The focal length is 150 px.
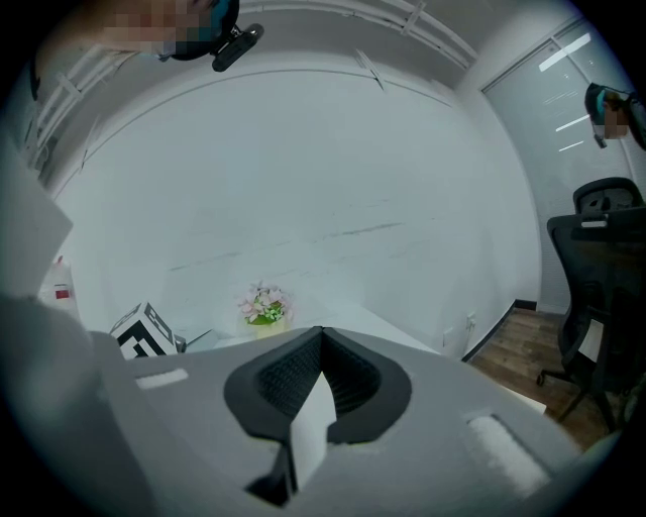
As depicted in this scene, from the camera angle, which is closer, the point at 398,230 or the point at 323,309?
the point at 323,309

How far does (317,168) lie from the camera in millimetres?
573

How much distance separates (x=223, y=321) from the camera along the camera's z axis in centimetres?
49.3

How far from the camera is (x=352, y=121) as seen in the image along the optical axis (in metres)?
0.610

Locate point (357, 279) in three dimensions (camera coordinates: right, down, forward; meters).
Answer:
(0.136, 0.095, 0.587)

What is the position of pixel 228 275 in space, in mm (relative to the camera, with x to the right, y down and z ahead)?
(-345, 74, 504)

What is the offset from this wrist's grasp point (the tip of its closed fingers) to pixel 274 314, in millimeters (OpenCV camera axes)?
(-137, 121, 311)

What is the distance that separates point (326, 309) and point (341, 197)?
1.455ft

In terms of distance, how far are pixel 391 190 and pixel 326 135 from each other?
0.382m

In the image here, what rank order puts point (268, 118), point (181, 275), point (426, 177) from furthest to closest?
1. point (426, 177)
2. point (268, 118)
3. point (181, 275)

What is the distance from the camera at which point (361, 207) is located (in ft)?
1.967

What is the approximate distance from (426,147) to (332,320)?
1054 mm

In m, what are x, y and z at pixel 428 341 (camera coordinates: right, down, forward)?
(0.557, 0.460, 0.650)

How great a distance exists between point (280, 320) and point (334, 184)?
53.8 cm

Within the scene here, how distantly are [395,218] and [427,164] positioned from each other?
0.440 metres

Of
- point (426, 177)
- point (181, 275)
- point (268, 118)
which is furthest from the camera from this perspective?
point (426, 177)

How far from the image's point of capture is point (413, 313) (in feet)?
2.070

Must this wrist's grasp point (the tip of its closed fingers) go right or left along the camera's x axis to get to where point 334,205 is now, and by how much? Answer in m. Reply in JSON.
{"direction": "right", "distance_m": 0.052}

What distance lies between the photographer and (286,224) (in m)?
0.546

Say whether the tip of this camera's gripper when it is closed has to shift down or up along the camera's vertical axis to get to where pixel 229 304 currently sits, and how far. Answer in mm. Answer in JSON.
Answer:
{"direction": "down", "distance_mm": 131}

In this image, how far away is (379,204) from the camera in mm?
614

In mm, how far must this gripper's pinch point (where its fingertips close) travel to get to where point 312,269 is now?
453

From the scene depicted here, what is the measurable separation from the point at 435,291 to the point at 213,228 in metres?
1.031

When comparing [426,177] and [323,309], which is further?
[426,177]

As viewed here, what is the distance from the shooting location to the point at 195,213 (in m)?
0.484

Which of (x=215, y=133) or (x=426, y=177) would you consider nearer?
(x=215, y=133)

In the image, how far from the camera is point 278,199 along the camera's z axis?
21.39 inches
